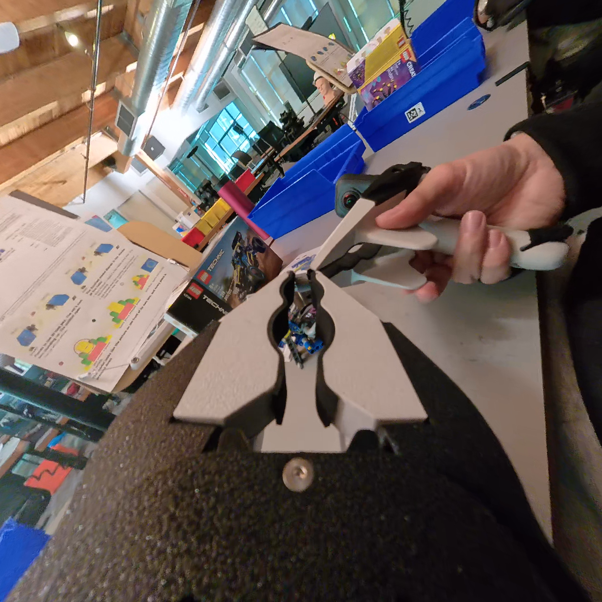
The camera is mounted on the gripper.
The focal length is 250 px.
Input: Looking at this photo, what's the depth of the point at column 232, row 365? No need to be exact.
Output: Approximately 0.08 metres.
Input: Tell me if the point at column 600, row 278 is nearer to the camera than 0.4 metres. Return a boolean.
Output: True
